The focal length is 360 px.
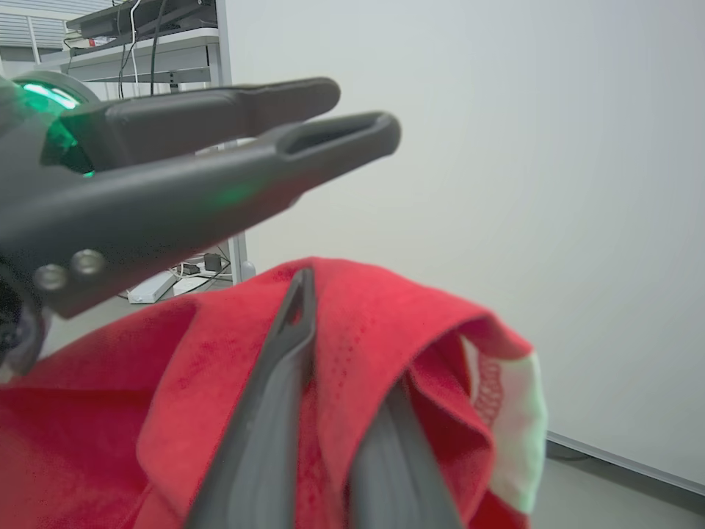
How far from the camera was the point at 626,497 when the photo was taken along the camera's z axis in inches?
24.81

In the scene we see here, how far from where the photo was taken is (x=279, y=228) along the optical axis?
79.6 cm

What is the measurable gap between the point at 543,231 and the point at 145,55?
114.7cm

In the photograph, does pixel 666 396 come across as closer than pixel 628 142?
No

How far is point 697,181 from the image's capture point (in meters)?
0.448

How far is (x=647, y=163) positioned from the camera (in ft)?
1.527

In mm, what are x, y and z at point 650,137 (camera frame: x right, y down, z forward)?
(368, -157, 455)

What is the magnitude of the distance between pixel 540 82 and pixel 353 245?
0.398 meters

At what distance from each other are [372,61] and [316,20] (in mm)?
129

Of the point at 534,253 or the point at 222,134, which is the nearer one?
the point at 222,134

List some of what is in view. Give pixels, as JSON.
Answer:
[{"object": "cloth", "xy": [374, 331]}]

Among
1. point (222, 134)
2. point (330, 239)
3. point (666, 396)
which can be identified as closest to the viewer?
point (222, 134)

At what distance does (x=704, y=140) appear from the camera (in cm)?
43.2

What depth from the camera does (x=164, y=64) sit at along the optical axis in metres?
1.039

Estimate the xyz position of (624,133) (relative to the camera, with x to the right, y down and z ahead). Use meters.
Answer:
(0.344, -0.166, 0.466)

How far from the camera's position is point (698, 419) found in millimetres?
537

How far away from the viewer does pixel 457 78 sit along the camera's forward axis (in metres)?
0.533

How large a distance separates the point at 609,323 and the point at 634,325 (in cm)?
3.0
